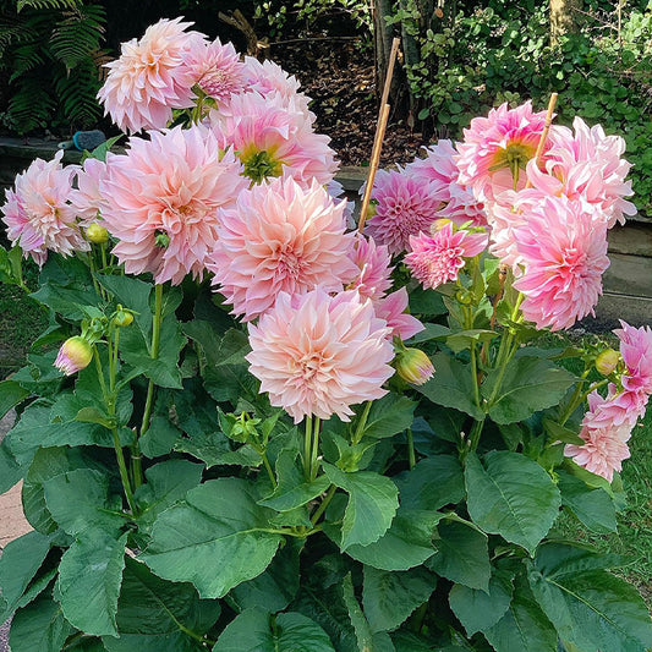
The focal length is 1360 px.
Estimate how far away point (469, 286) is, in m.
1.834
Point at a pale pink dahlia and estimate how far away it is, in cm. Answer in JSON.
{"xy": [169, 201], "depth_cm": 167.2}
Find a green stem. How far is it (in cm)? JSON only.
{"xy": [361, 423], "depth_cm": 173.1}
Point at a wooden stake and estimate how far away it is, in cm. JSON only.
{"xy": [373, 165], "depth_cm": 175.1}
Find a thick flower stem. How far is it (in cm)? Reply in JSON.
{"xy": [152, 382], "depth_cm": 187.3}
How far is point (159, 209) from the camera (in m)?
1.679
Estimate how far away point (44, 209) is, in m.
1.975
